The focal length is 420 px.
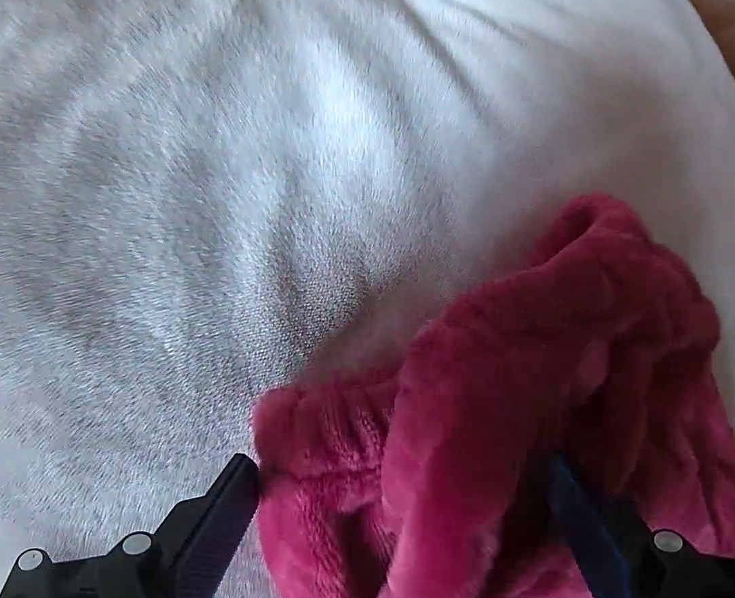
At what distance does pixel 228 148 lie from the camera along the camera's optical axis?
125 mm

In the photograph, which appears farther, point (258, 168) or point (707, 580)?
point (258, 168)

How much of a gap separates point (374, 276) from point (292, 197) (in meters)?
0.036

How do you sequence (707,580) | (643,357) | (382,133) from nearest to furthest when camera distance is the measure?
(707,580)
(643,357)
(382,133)

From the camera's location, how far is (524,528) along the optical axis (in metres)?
0.089

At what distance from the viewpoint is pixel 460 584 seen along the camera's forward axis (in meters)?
0.072

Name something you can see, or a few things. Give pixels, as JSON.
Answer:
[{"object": "pants", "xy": [509, 472]}]

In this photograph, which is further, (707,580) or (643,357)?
(643,357)

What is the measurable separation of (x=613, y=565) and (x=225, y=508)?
8.5 cm

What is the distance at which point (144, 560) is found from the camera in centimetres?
6.0

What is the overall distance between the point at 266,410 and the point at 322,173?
7.3 centimetres

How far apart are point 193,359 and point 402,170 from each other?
8.8 cm

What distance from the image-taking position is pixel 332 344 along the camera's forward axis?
121 mm

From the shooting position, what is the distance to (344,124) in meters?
0.133

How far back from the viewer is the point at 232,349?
0.383 ft

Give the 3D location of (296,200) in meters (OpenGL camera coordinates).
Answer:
(-0.022, 0.030, -0.126)

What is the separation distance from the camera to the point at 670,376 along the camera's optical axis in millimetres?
103

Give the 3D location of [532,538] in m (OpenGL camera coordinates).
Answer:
(0.041, -0.060, -0.088)
